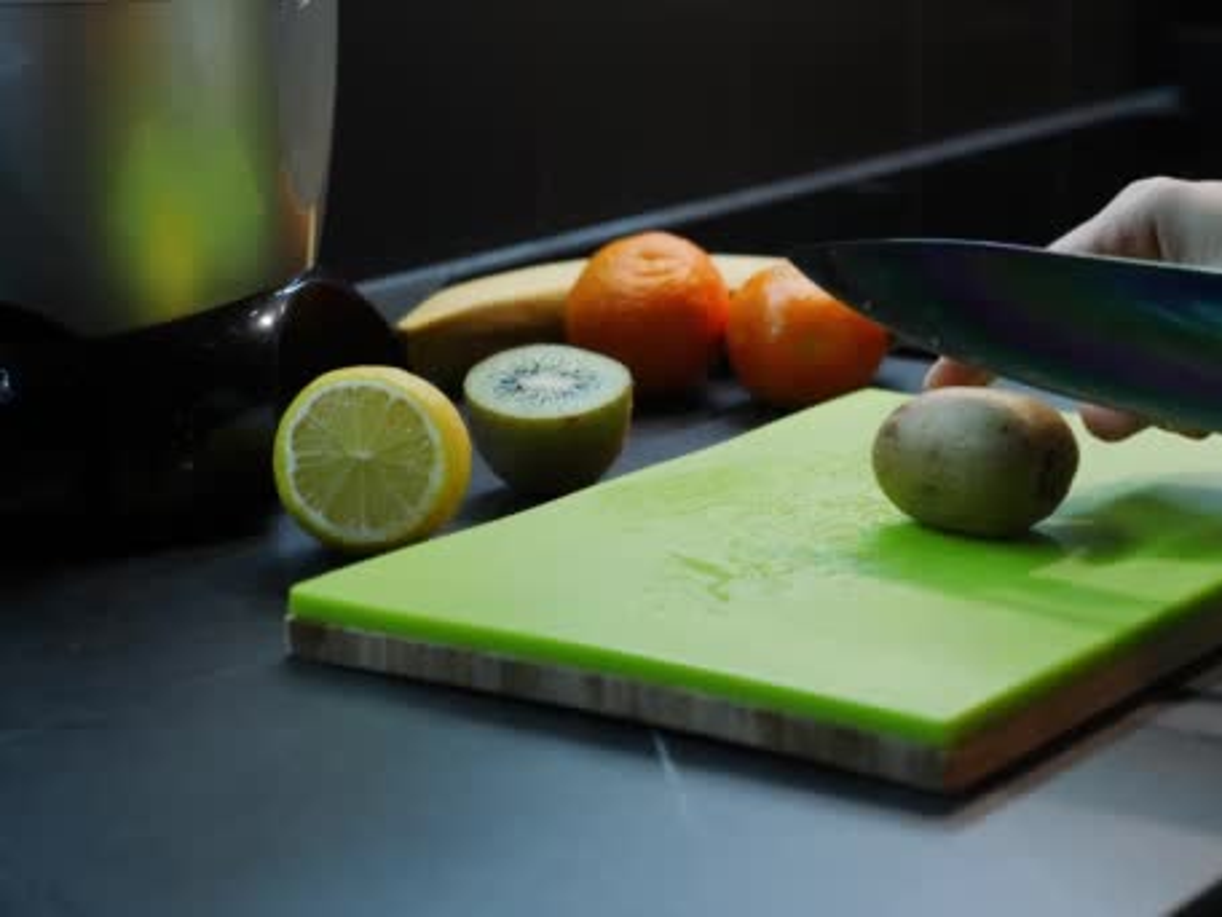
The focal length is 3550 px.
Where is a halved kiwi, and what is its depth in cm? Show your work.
Location: (548, 416)
Endpoints: (470, 411), (628, 419)
Span in the image = sqrt((628 - 470)^2 + (419 - 411)^2) = 158 px
Actual span ≈ 5.2 cm
Depth = focal length * actual span / span in the image = 3550 * 5.2 / 158 = 116.8 cm
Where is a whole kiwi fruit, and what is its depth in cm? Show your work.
Location: (976, 459)
Endpoints: (872, 457), (1078, 465)
Span in the image = sqrt((1078 - 872)^2 + (465 - 457)^2) = 206 px
Actual span ≈ 6.1 cm
Depth = focal length * actual span / span in the image = 3550 * 6.1 / 206 = 105.1 cm
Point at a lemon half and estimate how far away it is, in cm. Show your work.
Location: (371, 459)
Endpoints: (272, 459), (467, 457)
Span in the image = sqrt((467 - 272)^2 + (459 - 457)^2) = 195 px
Actual span ≈ 6.0 cm
Depth = focal length * actual span / span in the image = 3550 * 6.0 / 195 = 109.2 cm
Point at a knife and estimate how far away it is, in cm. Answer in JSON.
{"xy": [1159, 336], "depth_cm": 107.1}
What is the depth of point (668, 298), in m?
1.253
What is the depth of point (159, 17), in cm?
105.6
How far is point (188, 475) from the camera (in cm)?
110.6
